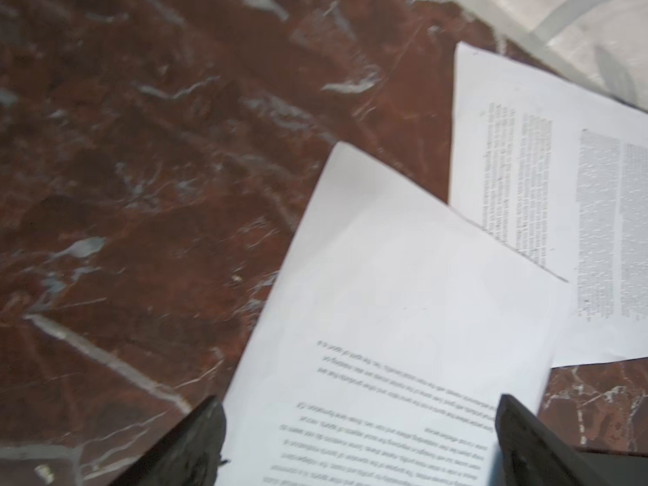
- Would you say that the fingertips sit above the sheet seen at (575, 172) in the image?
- no
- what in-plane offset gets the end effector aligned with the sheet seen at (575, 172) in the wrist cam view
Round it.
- right by 17 cm, then up by 3 cm
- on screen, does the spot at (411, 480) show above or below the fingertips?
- below
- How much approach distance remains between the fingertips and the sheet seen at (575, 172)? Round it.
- about 17 cm
